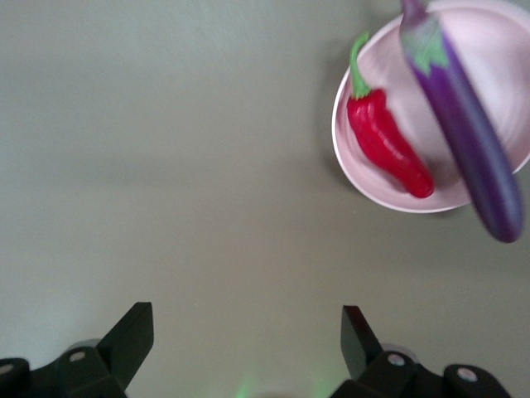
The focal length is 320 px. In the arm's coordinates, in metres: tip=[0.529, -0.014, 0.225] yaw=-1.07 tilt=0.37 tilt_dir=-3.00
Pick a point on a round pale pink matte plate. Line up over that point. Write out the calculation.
Round pale pink matte plate: pixel (489, 32)
Spot straight below the gripper: (284, 171)
Error right in the picture ≈ 0.182 m
Error up in the picture ≈ 0.140 m
Picture right, in the arm's axes = (cos(yaw), sin(yaw)) = (cos(-1.07), sin(-1.07)) = (0.480, -0.877)
Picture up, in the arm's axes = (-sin(yaw), cos(yaw)) = (0.877, 0.480)
Move = error right × picture right + error up × picture up = 0.182 × (0.480, -0.877) + 0.140 × (0.877, 0.480) = (0.210, -0.092) m
Goal = tip + move = (0.529, -0.014) + (0.210, -0.092) = (0.739, -0.106) m
Distance to move = √(0.210² + (-0.092)²) = 0.229 m
Lined up before the move (within 0.02 m)? 0.229 ≥ 0.02, so no
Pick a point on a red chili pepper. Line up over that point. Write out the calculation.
Red chili pepper: pixel (382, 141)
Spot straight below the gripper: (284, 171)
Error right in the picture ≈ 0.096 m
Error up in the picture ≈ 0.049 m
Picture right, in the arm's axes = (cos(yaw), sin(yaw)) = (cos(-1.07), sin(-1.07)) = (0.480, -0.877)
Picture up, in the arm's axes = (-sin(yaw), cos(yaw)) = (0.877, 0.480)
Move = error right × picture right + error up × picture up = 0.096 × (0.480, -0.877) + 0.049 × (0.877, 0.480) = (0.089, -0.061) m
Goal = tip + move = (0.529, -0.014) + (0.089, -0.061) = (0.618, -0.075) m
Distance to move = √(0.089² + (-0.061)²) = 0.108 m
Lined up before the move (within 0.02 m)? 0.108 ≥ 0.02, so no
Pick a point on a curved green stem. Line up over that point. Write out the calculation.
Curved green stem: pixel (361, 89)
Spot straight below the gripper: (284, 171)
Error right in the picture ≈ 0.073 m
Error up in the picture ≈ 0.096 m
Picture right, in the arm's axes = (cos(yaw), sin(yaw)) = (cos(-1.07), sin(-1.07)) = (0.480, -0.877)
Picture up, in the arm's axes = (-sin(yaw), cos(yaw)) = (0.877, 0.480)
Move = error right × picture right + error up × picture up = 0.073 × (0.480, -0.877) + 0.096 × (0.877, 0.480) = (0.119, -0.018) m
Goal = tip + move = (0.529, -0.014) + (0.119, -0.018) = (0.648, -0.032) m
Distance to move = √(0.119² + (-0.018)²) = 0.120 m
Lined up before the move (within 0.02 m)? 0.120 ≥ 0.02, so no
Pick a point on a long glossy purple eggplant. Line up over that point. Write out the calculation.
Long glossy purple eggplant: pixel (472, 138)
Spot straight below the gripper: (284, 171)
Error right in the picture ≈ 0.166 m
Error up in the picture ≈ 0.059 m
Picture right, in the arm's axes = (cos(yaw), sin(yaw)) = (cos(-1.07), sin(-1.07)) = (0.480, -0.877)
Picture up, in the arm's axes = (-sin(yaw), cos(yaw)) = (0.877, 0.480)
Move = error right × picture right + error up × picture up = 0.166 × (0.480, -0.877) + 0.059 × (0.877, 0.480) = (0.131, -0.117) m
Goal = tip + move = (0.529, -0.014) + (0.131, -0.117) = (0.660, -0.131) m
Distance to move = √(0.131² + (-0.117)²) = 0.176 m
Lined up before the move (within 0.02 m)? 0.176 ≥ 0.02, so no
